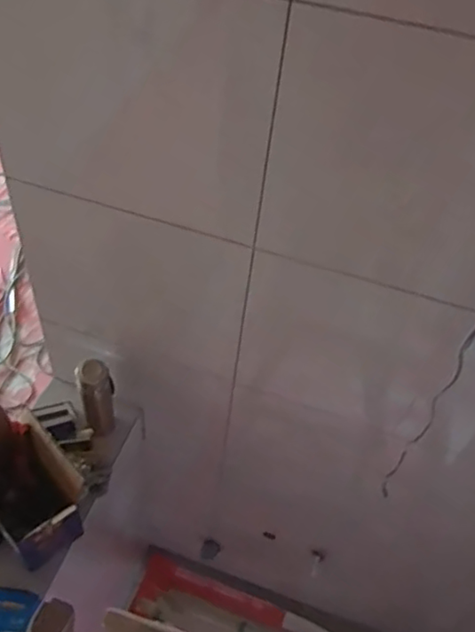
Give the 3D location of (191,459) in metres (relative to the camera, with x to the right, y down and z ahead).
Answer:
(-0.152, 0.473, 1.980)

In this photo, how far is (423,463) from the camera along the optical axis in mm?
1887

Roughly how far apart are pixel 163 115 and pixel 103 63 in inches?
9.11

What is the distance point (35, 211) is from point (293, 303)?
2.879ft

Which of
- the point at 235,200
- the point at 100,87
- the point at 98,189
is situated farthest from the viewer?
the point at 235,200

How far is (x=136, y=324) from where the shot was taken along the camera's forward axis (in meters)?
1.625

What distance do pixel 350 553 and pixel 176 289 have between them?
104.0cm

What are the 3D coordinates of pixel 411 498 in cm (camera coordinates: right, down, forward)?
(54.0, 56.9, 190.0)

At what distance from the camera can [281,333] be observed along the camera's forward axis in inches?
74.75

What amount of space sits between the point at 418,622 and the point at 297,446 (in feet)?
2.056

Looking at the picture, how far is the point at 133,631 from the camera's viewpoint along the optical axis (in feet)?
2.843

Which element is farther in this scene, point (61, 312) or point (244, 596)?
point (244, 596)

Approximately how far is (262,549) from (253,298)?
2.731 feet

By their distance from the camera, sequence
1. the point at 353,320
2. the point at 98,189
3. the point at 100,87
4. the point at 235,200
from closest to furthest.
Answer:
the point at 100,87 < the point at 98,189 < the point at 235,200 < the point at 353,320

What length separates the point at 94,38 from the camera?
113.2 cm

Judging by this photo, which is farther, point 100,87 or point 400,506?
point 400,506

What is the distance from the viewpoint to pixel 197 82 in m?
1.404

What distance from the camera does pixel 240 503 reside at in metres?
1.993

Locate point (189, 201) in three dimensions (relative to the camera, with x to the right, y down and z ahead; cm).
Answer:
(-12.3, -29.2, 155.5)

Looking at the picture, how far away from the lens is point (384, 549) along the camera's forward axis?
1.928 m

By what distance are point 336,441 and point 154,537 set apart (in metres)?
0.673

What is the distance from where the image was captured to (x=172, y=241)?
1546mm

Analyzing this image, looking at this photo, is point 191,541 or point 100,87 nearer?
point 100,87
